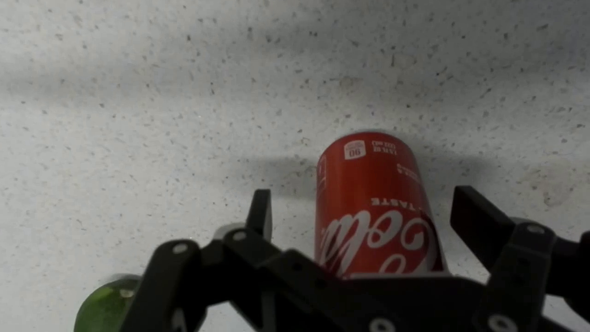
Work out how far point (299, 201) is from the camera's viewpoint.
approximately 0.224 meters
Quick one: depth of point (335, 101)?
approximately 0.179 meters
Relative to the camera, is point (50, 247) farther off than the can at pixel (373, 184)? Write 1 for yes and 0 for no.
1
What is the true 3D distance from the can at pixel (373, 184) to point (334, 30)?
approximately 0.073 meters
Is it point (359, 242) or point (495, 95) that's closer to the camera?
point (359, 242)
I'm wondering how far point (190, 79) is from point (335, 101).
approximately 0.077 meters
